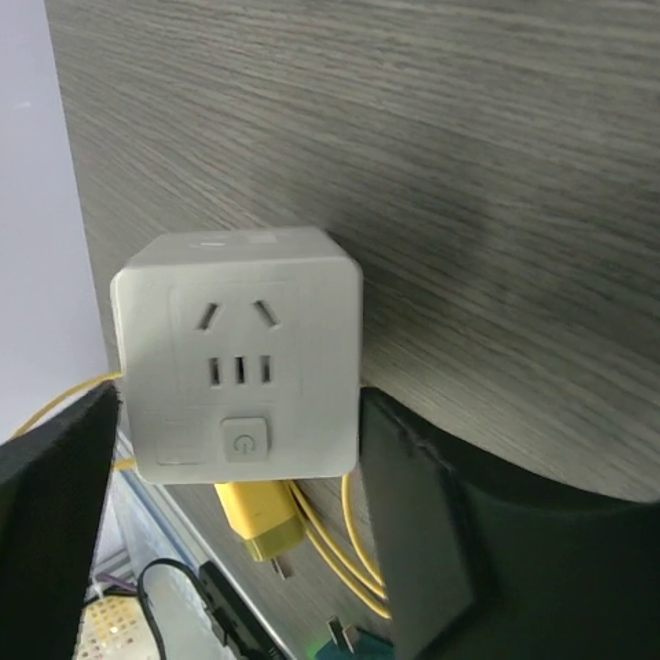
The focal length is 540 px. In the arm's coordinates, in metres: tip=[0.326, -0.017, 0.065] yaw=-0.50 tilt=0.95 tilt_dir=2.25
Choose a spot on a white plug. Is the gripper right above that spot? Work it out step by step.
White plug: pixel (239, 322)
Going straight down, the gripper lands at: (242, 399)
Gap right in the picture ≈ 0.006 m
Gap up in the picture ≈ 0.028 m
Picture right, in the arm's axes = (cos(yaw), sin(yaw)) = (cos(-0.50), sin(-0.50)) = (0.878, -0.479)
Picture up, in the arm's axes = (-sin(yaw), cos(yaw)) = (0.479, 0.878)
Move = gap right · picture right + gap up · picture up = 0.006 · (0.878, -0.479) + 0.028 · (0.479, 0.878) = (0.019, 0.022) m
Goal = tip + move = (0.326, -0.017) + (0.019, 0.022) = (0.345, 0.005) m
Length of the move = √(0.019² + 0.022²) = 0.029 m
Lined up (within 0.02 m)? 0.029 ≥ 0.02, so no
